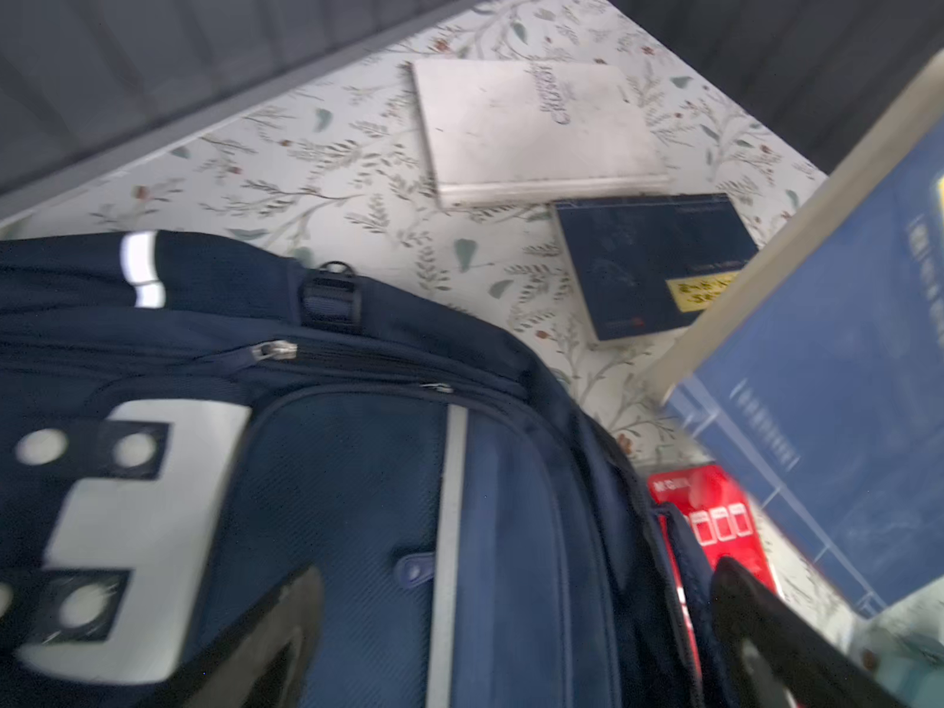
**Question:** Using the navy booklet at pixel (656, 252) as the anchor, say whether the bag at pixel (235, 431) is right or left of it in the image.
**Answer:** left

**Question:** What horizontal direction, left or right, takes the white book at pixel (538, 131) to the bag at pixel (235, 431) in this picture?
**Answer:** left

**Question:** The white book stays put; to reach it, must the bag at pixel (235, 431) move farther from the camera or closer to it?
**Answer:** farther

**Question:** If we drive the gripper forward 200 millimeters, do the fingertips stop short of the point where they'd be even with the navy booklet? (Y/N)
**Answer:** Y

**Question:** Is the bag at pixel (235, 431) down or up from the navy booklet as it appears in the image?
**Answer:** down

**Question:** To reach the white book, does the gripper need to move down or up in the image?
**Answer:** up

